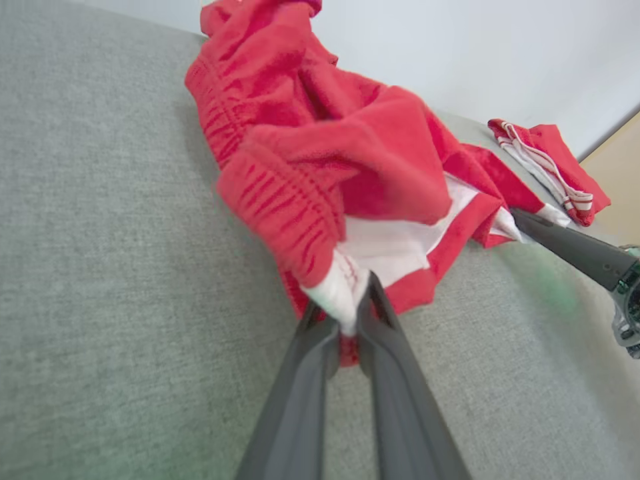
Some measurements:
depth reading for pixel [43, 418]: 3.3in
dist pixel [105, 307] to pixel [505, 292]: 8.6in
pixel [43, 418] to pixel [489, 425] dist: 6.6in
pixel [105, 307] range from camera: 4.2in
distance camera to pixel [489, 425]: 5.6in
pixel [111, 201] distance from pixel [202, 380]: 3.1in
